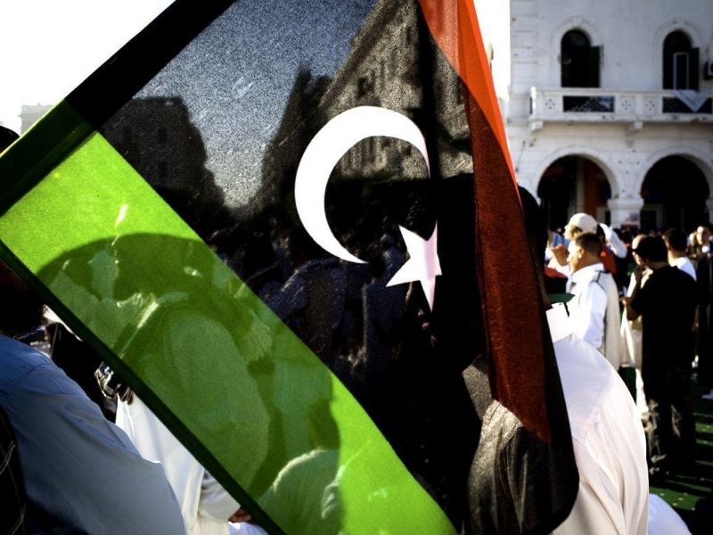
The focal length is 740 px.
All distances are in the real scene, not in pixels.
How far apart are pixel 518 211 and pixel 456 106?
19cm

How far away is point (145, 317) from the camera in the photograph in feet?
3.49

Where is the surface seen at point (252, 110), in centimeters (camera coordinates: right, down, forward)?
(-15, -23, 110)

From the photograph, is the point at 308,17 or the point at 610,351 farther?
the point at 610,351

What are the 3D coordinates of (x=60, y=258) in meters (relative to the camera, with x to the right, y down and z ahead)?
(-0.42, -0.01, 1.04)

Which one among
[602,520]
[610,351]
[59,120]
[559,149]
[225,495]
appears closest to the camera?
[59,120]

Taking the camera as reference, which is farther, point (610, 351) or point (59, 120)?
point (610, 351)

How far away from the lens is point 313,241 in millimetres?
1124

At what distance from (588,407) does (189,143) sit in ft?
2.75

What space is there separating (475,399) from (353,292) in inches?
10.4

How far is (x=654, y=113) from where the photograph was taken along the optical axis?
64.4 feet

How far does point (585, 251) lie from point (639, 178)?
16.3 m

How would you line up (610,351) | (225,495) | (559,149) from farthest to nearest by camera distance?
(559,149)
(610,351)
(225,495)

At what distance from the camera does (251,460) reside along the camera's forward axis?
107cm

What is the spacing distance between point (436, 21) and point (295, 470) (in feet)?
2.35

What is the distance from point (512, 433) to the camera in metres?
1.16

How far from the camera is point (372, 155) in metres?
1.14

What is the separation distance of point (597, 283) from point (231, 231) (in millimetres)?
4303

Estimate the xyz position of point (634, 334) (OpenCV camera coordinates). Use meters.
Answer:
(2.11, 0.51, 5.62)

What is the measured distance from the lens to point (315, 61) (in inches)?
44.0

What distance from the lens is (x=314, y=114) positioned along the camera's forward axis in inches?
44.2

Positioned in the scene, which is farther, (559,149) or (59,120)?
(559,149)

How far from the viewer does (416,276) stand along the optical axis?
3.78 ft
